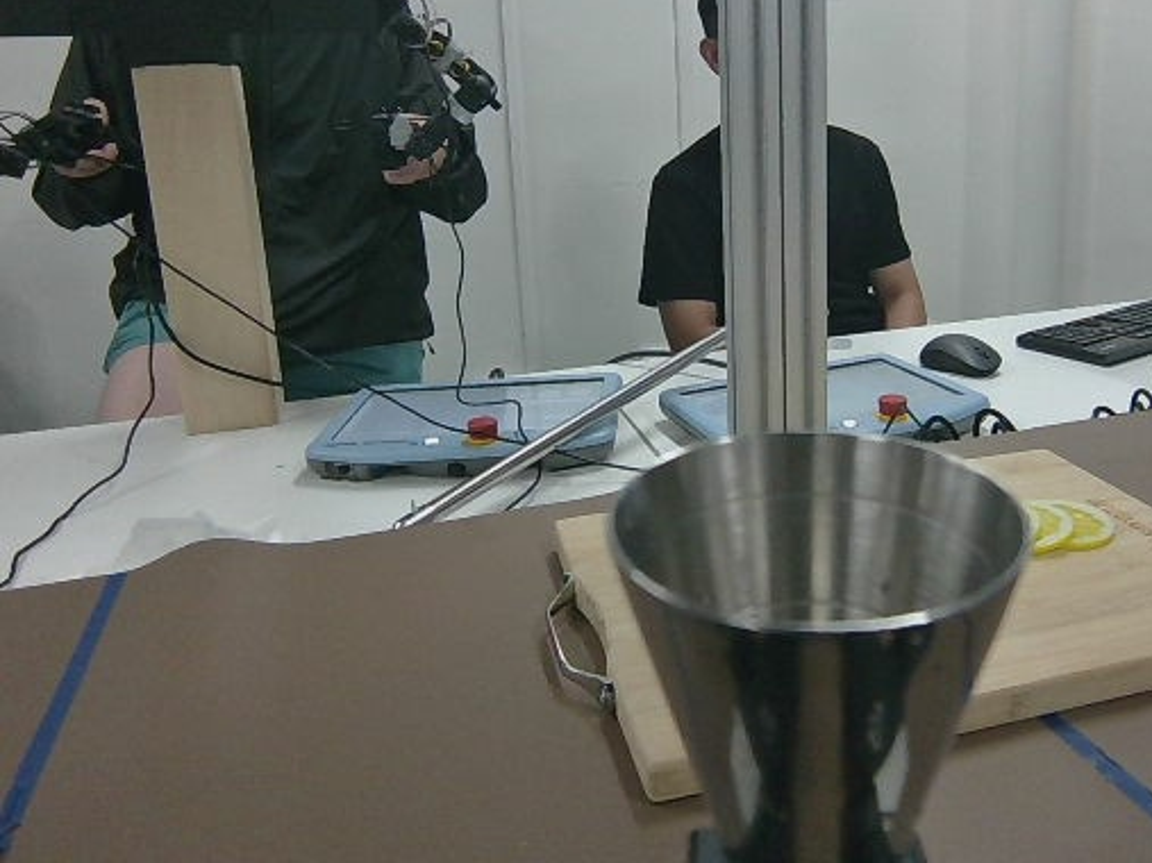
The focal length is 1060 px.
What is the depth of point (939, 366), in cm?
132.4
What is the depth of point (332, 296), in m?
1.518
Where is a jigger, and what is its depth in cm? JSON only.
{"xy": [821, 580], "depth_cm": 15.3}
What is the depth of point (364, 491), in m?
0.985
